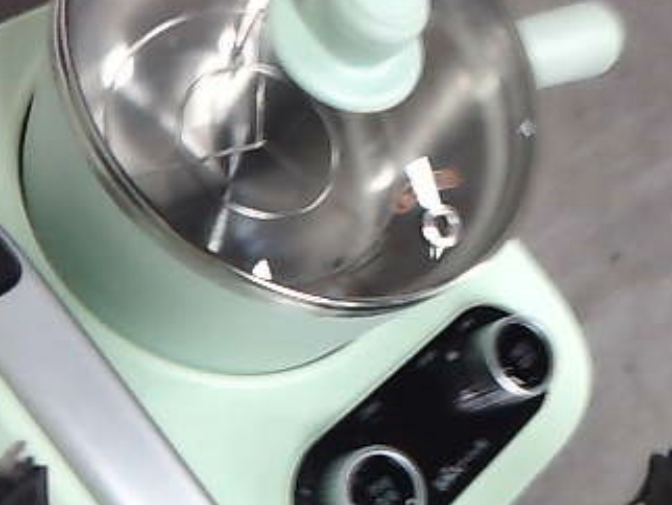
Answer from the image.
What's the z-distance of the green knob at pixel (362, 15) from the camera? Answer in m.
0.252 metres
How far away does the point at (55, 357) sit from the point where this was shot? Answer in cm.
24.9 centimetres
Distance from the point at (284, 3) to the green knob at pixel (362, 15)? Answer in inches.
1.1 inches
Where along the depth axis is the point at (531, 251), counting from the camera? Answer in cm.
48.6 centimetres
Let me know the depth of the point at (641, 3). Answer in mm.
589 millimetres
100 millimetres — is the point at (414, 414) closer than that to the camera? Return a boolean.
false
